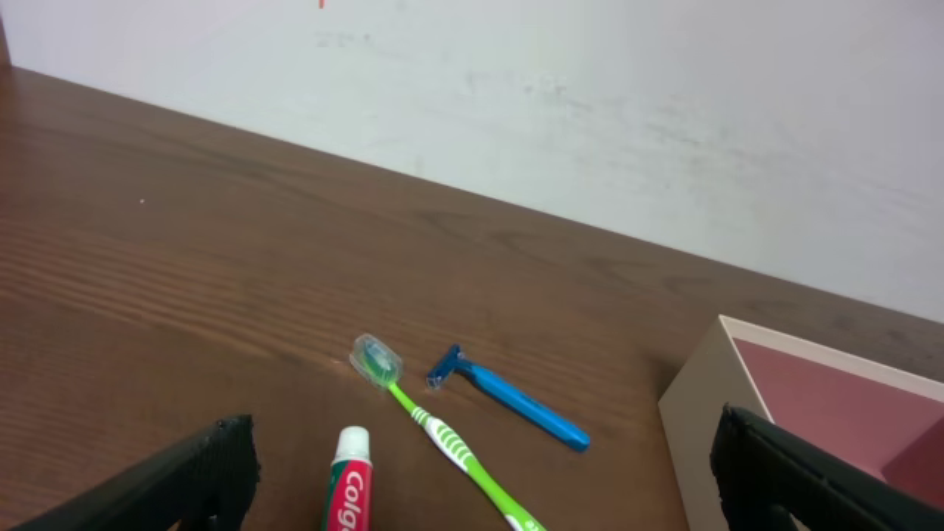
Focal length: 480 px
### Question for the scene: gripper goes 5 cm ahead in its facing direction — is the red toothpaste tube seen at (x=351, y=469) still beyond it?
Yep.

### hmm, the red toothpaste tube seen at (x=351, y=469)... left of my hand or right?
Left.

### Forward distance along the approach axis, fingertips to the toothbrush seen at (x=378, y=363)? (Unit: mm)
183 mm.

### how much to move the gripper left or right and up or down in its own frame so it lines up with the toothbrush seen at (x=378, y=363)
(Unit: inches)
2.5 in left, 4.8 in down.

